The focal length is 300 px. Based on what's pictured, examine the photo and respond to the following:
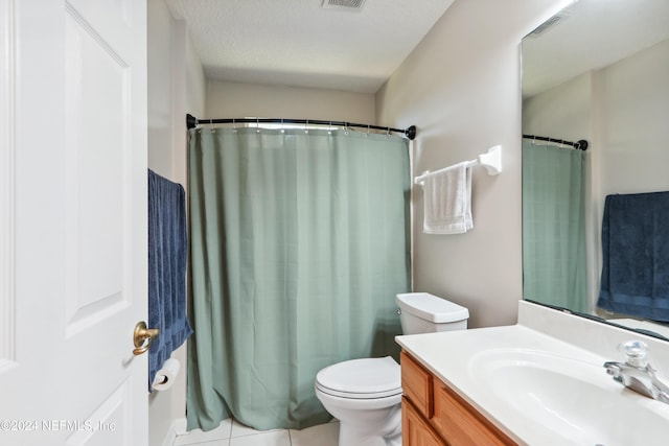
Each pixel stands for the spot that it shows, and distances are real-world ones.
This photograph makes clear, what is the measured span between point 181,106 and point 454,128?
5.12ft

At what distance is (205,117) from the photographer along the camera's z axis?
2.37 metres

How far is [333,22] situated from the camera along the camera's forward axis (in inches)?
70.8

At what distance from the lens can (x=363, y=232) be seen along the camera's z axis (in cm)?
202

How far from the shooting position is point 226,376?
188cm

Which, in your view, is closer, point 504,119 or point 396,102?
point 504,119

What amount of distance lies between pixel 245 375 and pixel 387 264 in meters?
1.13

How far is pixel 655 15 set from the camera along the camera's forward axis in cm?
83

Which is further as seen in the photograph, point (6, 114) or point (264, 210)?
point (264, 210)

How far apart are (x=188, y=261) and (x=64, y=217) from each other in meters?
1.37

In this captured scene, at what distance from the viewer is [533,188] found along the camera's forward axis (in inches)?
46.9

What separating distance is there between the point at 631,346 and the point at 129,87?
1.41m

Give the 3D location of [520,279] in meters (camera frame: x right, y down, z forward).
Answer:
(0.76, 0.23, 1.25)

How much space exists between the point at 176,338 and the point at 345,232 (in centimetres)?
111

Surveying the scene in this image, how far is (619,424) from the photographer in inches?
28.0

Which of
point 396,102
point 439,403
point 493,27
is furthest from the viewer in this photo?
point 396,102

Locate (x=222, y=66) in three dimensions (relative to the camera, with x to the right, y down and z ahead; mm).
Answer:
(-836, -1166, 2266)

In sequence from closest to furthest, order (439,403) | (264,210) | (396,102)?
(439,403) → (264,210) → (396,102)

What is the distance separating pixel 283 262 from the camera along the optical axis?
6.28 ft

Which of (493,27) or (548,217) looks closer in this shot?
(548,217)

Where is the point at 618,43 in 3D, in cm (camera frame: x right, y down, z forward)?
(86, -54, 92)

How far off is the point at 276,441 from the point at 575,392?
159 centimetres

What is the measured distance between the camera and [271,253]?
6.25ft
